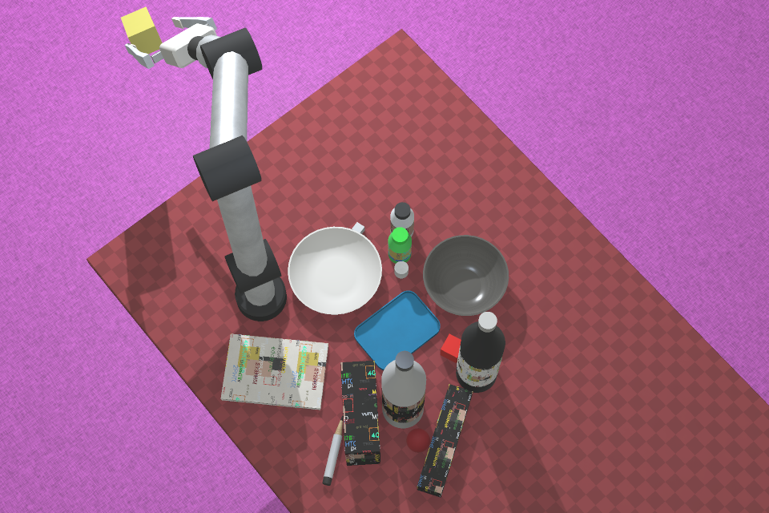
[request] How far is the tray at (x=396, y=329) away from point (x=506, y=281)? Tell me briefly.
[reply] Somewhere around 0.22 meters.
[request] How far is point (x=579, y=94) away from point (x=203, y=363)? Tell me briefly.
[reply] Somewhere around 1.42 meters.
[request] How far is the bottle at (x=400, y=245) away from the block at (x=142, y=30)? Tell me briefly.
[reply] Somewhere around 0.60 meters.
[request] How far is point (x=197, y=72) away from point (x=279, y=188)? Tell me briefly.
[reply] Somewhere around 0.97 meters.
